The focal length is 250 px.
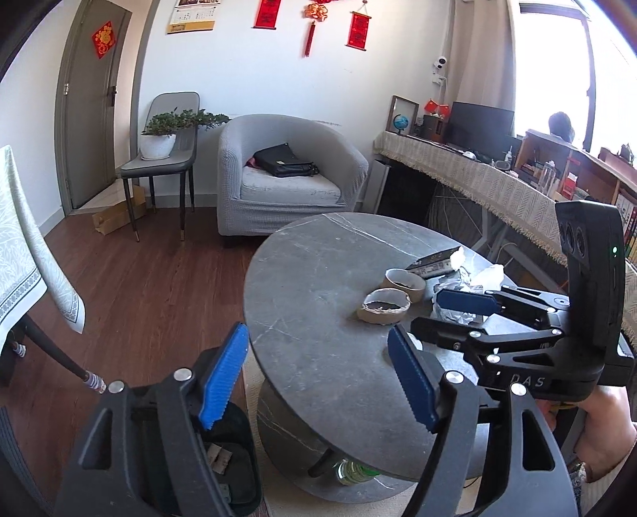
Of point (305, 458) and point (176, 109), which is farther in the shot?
point (176, 109)

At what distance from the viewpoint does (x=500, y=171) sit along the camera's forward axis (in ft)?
2.484

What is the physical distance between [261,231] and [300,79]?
1.047 meters

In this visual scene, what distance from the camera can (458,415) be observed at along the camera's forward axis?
0.055 metres

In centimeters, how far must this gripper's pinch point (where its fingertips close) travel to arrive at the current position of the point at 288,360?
7.7

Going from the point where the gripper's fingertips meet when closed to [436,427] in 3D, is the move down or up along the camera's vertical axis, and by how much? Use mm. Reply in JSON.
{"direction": "down", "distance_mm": 19}

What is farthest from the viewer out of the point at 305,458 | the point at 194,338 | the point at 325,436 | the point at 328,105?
the point at 328,105

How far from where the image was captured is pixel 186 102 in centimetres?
108.9

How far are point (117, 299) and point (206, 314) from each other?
0.437 m

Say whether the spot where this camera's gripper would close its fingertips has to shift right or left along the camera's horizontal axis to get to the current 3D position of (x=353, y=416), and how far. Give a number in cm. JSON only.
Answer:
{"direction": "right", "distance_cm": 2.8}

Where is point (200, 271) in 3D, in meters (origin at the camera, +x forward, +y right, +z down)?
(1.028, -0.531, 0.038)

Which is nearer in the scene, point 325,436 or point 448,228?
point 325,436

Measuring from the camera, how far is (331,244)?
36.1 cm

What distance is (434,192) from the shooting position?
5.429 ft

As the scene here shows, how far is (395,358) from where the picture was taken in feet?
0.341

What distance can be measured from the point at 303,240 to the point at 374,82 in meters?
1.646

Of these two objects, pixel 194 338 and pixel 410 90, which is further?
pixel 410 90

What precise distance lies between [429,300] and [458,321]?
7.3 cm

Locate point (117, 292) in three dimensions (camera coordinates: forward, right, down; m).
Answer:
(0.799, -0.867, 0.126)

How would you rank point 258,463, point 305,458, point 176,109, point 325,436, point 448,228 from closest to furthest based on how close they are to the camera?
point 325,436 → point 305,458 → point 258,463 → point 176,109 → point 448,228

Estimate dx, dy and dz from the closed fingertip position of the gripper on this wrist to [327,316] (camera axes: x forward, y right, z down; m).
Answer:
(0.109, 0.011, 0.018)

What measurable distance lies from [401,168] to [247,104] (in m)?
1.095

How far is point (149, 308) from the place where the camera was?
2.581 ft

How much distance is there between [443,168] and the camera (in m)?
1.082

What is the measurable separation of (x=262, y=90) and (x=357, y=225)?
1.365 metres

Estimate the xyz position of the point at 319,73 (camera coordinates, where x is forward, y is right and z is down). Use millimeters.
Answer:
(1244, 17, -1244)

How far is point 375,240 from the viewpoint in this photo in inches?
15.69
